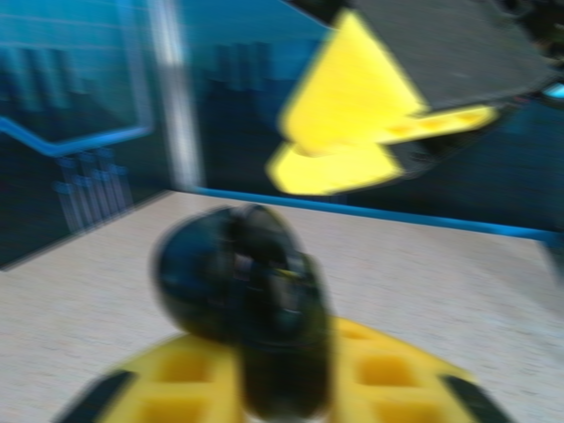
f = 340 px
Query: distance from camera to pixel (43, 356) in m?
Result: 0.335
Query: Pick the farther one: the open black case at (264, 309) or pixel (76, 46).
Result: pixel (76, 46)
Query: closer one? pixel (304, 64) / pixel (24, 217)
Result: pixel (24, 217)
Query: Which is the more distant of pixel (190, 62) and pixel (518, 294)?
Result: pixel (190, 62)
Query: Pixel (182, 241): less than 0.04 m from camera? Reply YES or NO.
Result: NO
